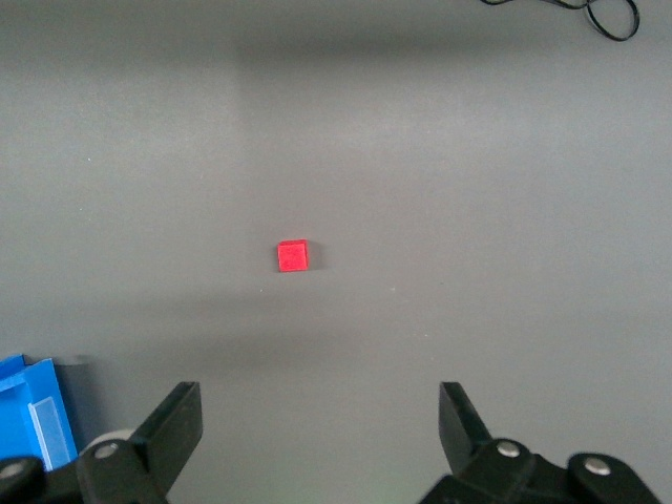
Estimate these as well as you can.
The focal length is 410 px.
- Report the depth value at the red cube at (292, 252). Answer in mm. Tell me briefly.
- The red cube at (292, 252) sits 553 millimeters from the camera.
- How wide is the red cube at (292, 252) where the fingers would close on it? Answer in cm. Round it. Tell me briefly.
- From the image, the width of the red cube at (292, 252) is estimated at 4 centimeters.
